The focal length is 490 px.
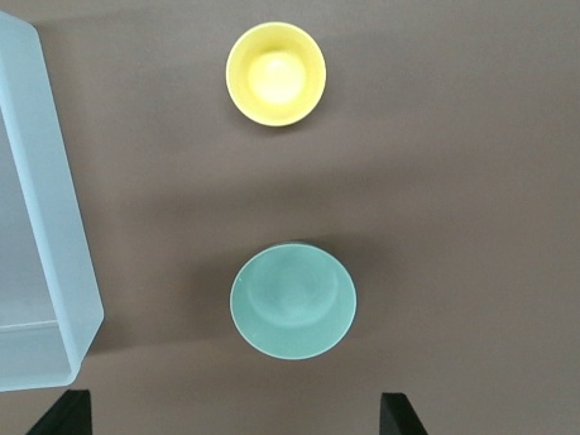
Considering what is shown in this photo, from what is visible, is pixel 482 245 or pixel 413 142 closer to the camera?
pixel 413 142

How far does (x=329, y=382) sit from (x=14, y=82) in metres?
0.423

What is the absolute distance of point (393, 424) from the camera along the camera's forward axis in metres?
0.132

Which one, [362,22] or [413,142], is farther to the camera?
[413,142]

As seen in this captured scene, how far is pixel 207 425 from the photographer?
1.820ft

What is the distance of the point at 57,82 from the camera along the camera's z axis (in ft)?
1.465

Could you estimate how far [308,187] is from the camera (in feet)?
1.579

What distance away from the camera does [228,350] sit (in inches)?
20.84

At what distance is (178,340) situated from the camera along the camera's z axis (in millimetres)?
524

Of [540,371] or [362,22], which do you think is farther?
[540,371]

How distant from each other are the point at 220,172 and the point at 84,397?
1.134 ft

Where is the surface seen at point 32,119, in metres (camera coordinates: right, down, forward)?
(-0.216, -0.082, 0.399)

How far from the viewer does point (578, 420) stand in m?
0.564

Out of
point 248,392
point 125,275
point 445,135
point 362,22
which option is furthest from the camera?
point 248,392

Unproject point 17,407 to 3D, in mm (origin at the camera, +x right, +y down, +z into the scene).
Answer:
(-313, 218, 546)

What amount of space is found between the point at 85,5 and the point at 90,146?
126 millimetres

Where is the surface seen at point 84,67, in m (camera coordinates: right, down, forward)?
(-0.191, -0.139, 0.443)

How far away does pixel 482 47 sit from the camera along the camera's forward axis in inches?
17.65

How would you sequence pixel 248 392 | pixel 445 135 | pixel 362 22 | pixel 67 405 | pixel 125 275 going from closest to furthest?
pixel 67 405 < pixel 362 22 < pixel 445 135 < pixel 125 275 < pixel 248 392

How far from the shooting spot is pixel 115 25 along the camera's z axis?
1.424 feet

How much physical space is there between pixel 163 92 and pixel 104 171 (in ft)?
0.319

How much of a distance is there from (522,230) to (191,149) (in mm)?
338

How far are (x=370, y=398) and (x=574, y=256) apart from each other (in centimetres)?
26.1
